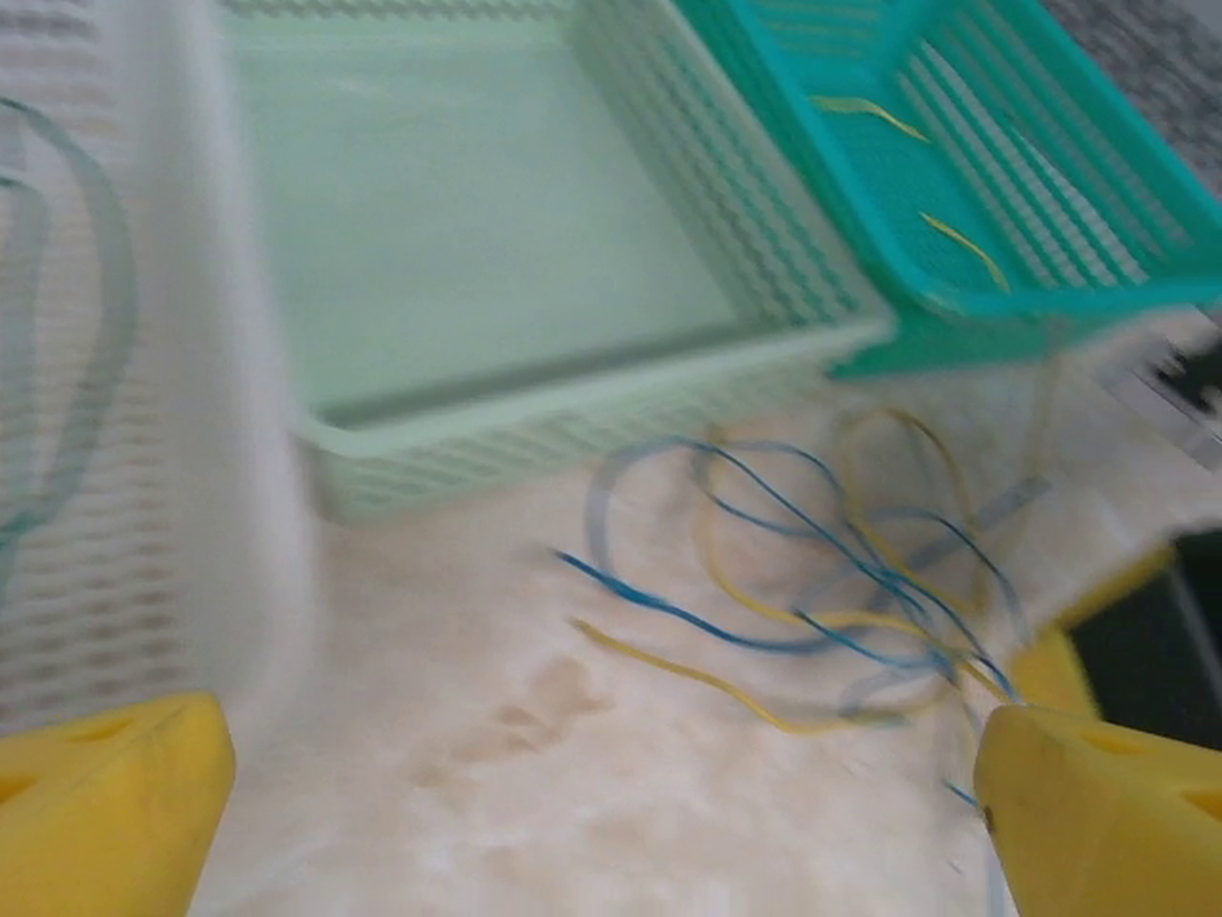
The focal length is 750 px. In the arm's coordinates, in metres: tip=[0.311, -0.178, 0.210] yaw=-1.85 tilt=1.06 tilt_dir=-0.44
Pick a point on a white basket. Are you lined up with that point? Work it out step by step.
White basket: pixel (167, 583)
Spot straight below the gripper: (436, 874)
Offset right in the image ≈ -0.108 m
Offset up in the image ≈ 0.088 m
Image right, in the arm's axes = (cos(yaw), sin(yaw)) = (cos(-1.85), sin(-1.85)) = (-0.276, -0.961)
Image up, in the arm's axes = (-sin(yaw), cos(yaw)) = (0.961, -0.276)
Move = offset right × image right + offset up × image up = -0.108 × (-0.276, -0.961) + 0.088 × (0.961, -0.276) = (0.114, 0.079) m
Goal = tip + move = (0.311, -0.178) + (0.114, 0.079) = (0.425, -0.099) m
Length of the move = √(0.114² + 0.079²) = 0.139 m
Lined up (within 0.02 m)? 0.139 ≥ 0.02, so no
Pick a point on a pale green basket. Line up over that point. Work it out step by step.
Pale green basket: pixel (548, 256)
Spot straight below the gripper: (436, 874)
Offset right in the image ≈ 0.021 m
Offset up in the image ≈ 0.293 m
Image right, in the arm's axes = (cos(yaw), sin(yaw)) = (cos(-1.85), sin(-1.85)) = (-0.276, -0.961)
Image up, in the arm's axes = (-sin(yaw), cos(yaw)) = (0.961, -0.276)
Move = offset right × image right + offset up × image up = 0.021 × (-0.276, -0.961) + 0.293 × (0.961, -0.276) = (0.276, -0.101) m
Goal = tip + move = (0.311, -0.178) + (0.276, -0.101) = (0.587, -0.279) m
Length of the move = √(0.276² + (-0.101)²) = 0.294 m
Lined up to begin with (within 0.02 m)? 0.294 ≥ 0.02, so no
